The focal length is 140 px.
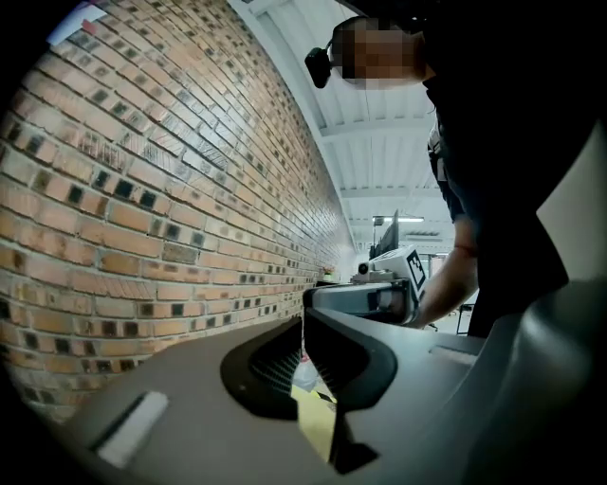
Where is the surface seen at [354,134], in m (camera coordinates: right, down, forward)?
(0.658, -1.349, 1.535)

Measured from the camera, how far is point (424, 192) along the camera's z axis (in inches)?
94.36

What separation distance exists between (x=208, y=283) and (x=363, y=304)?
0.528 meters

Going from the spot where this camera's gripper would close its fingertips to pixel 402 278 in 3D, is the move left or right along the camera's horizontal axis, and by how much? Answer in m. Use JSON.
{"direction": "right", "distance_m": 0.122}

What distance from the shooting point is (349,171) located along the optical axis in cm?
245.8

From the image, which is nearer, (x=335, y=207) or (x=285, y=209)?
(x=285, y=209)

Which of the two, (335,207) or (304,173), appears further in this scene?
(335,207)

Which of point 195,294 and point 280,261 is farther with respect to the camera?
point 280,261

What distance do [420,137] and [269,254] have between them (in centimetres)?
244.9

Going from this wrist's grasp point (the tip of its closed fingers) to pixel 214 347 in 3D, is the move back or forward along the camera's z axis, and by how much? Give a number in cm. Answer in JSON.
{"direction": "back", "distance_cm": 5.3}

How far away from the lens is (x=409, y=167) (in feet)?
6.578

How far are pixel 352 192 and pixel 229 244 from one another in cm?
298.7

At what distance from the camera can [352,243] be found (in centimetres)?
450.8

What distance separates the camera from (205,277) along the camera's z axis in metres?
0.450

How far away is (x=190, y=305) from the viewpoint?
0.389 m

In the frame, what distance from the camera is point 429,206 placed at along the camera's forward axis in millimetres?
2811

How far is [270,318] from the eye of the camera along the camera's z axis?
826 millimetres

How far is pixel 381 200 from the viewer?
307.8 cm

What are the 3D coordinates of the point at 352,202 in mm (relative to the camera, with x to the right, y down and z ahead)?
(1225, -938, 3377)

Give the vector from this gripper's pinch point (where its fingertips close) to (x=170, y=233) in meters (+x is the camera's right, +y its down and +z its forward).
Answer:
(-0.403, -0.073, 0.228)

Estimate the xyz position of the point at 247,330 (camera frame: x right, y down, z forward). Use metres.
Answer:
(-0.036, 0.059, 0.081)

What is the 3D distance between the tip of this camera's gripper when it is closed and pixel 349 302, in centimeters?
5.7

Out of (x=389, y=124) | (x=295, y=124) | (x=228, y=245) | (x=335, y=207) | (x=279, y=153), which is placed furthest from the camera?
(x=335, y=207)

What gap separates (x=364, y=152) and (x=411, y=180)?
123.6cm

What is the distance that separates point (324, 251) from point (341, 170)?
63.69 inches

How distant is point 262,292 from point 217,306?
284 millimetres

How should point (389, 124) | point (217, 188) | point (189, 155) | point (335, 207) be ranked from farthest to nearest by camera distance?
point (335, 207), point (389, 124), point (217, 188), point (189, 155)
